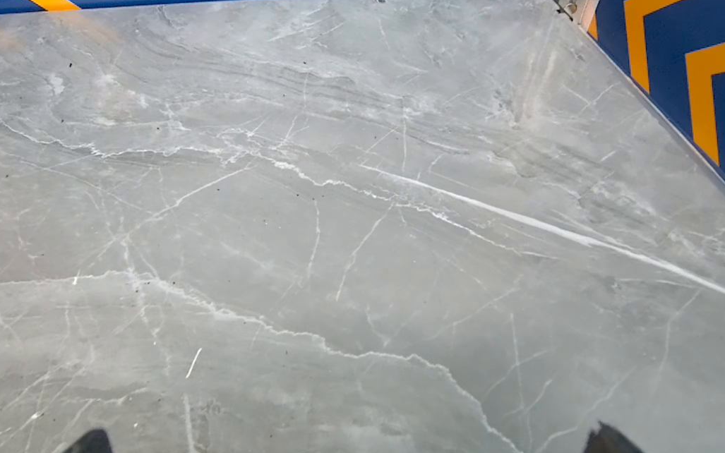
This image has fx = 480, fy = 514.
- true distance the surface at (694, 37) to the surface at (565, 198): 20.0 centimeters
- estimated depth of the surface at (568, 414): 18.7 centimeters
- depth to the surface at (342, 331): 20.4 centimeters
- depth reading for the surface at (565, 198): 25.3 centimeters
- more distant of the surface at (249, 332) / the surface at (196, 52): the surface at (196, 52)
- lens-to-surface at (282, 13) distance: 36.5 centimeters
